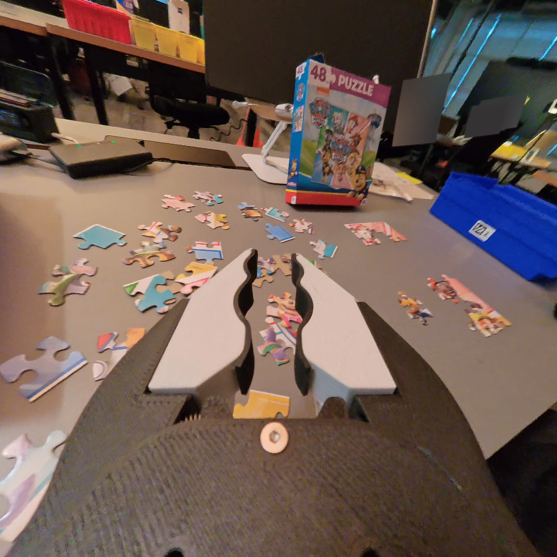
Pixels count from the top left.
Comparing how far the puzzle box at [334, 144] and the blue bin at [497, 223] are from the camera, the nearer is the puzzle box.
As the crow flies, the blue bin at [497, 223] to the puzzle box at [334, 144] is 38.7 cm.
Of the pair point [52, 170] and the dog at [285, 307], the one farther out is point [52, 170].
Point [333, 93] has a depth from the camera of 38.7 cm.
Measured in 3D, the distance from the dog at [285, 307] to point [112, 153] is 37.8 cm.
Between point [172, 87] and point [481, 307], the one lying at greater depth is point [172, 87].
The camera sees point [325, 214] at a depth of 46.8 cm.
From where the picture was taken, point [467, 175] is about 59.2 cm away.
